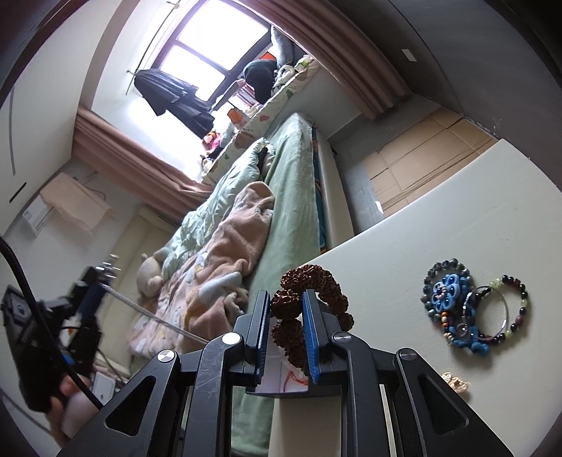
How far back from the lens is the point at (191, 317)?
425 mm
Work out how much farther the point at (329, 201) lies from the camera than the point at (199, 321) does.
403 mm
ok so the point at (105, 222) and the point at (417, 95), which one is further away from the camera in this shot
the point at (105, 222)
distance from camera to the point at (216, 89)?
2107 mm
